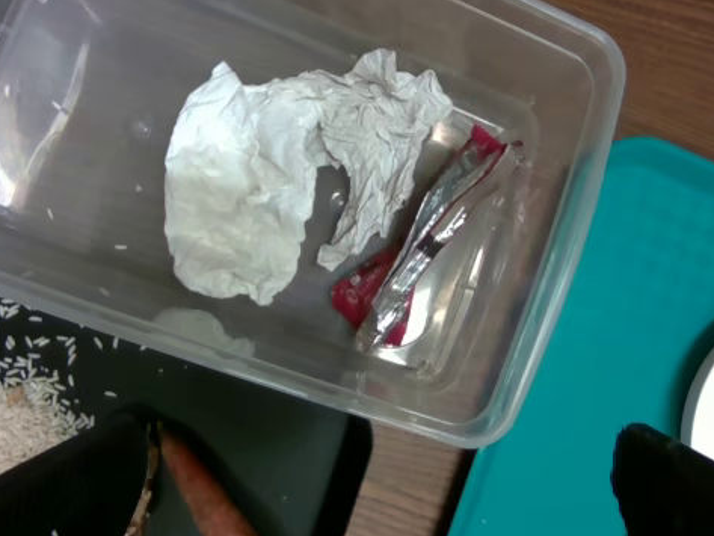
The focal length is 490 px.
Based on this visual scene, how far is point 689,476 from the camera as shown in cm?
7.1

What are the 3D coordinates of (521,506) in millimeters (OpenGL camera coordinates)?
(103, -149, -300)

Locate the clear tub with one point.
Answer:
(49, 132)

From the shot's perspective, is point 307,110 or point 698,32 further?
point 698,32

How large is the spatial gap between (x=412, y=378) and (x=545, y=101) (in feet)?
0.585

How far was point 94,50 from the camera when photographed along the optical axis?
0.282m

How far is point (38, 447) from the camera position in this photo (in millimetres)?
275

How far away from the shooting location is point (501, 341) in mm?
294

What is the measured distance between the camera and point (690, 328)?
315 millimetres

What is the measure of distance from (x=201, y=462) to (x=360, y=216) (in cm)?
16.7

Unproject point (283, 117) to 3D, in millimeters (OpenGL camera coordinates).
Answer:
(-40, 82, -268)

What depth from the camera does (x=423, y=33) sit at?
26.6cm

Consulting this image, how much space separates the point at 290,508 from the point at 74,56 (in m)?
0.285

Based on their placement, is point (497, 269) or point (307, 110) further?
point (497, 269)

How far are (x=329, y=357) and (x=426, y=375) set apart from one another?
6.0 cm

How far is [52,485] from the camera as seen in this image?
71 millimetres

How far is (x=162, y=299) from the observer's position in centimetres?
27.7
